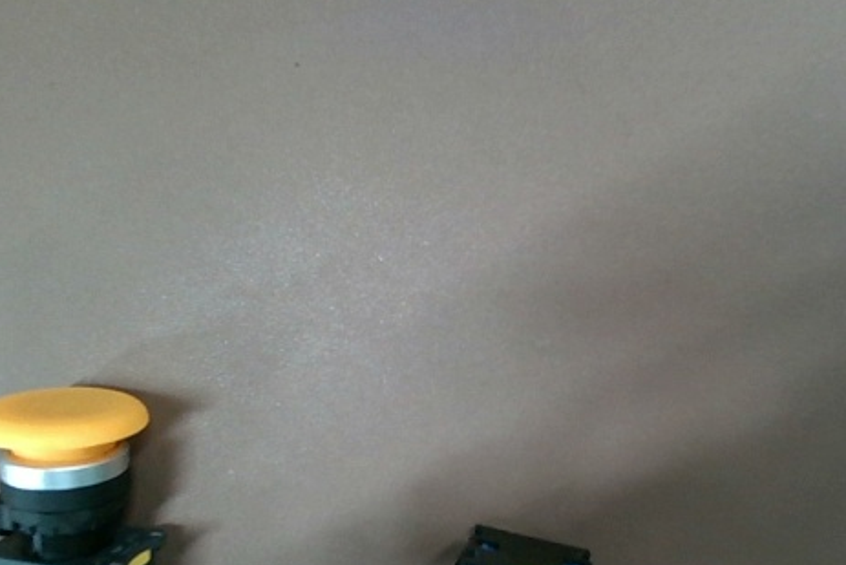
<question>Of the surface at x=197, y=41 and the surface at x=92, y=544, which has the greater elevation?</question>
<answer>The surface at x=92, y=544</answer>
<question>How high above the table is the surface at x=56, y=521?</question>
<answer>31 mm</answer>
